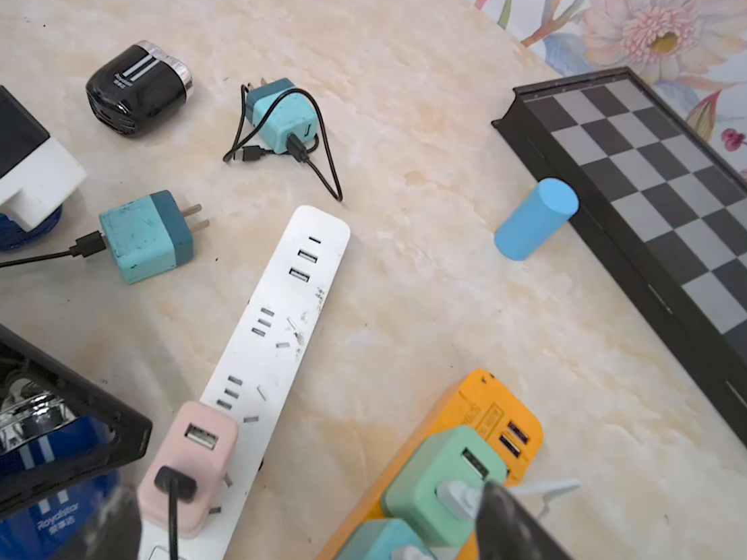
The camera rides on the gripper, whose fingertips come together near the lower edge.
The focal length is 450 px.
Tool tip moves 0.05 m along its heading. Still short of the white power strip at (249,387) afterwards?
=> Yep
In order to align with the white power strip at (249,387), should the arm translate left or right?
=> Left
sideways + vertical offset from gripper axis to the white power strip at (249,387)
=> Left: 0.032 m, down: 0.072 m
